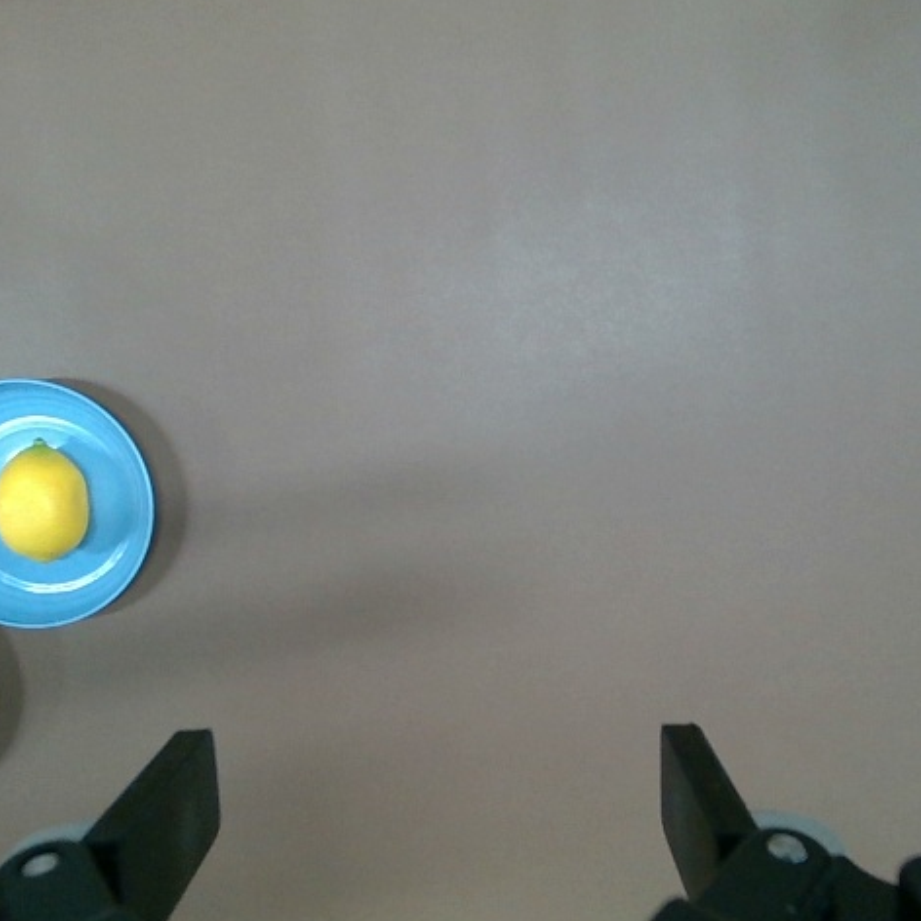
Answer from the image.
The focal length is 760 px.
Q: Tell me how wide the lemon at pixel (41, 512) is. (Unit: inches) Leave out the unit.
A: 2.9
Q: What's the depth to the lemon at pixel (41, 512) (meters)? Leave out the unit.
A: 0.553
